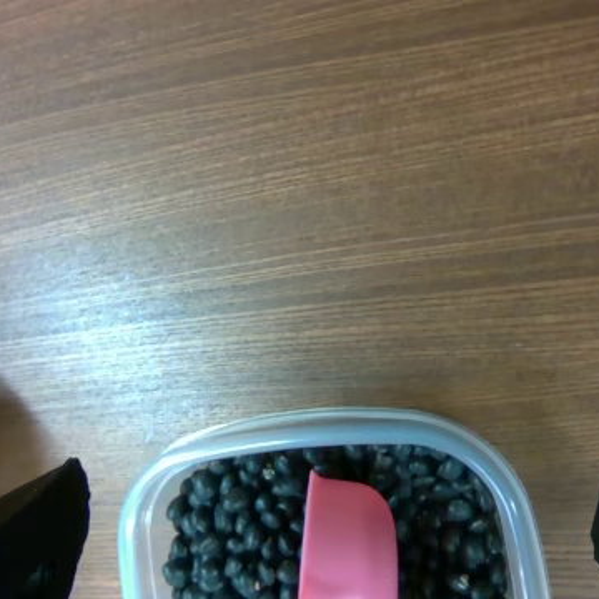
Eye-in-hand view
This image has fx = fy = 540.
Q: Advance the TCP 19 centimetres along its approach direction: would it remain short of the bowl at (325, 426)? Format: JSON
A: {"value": false}
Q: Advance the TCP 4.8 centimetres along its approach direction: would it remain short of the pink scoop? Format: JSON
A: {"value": true}
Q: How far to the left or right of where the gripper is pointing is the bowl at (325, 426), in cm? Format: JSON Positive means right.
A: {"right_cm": -1.0}
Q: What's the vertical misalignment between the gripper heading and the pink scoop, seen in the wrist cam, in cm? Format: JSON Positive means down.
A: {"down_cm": 8.6}
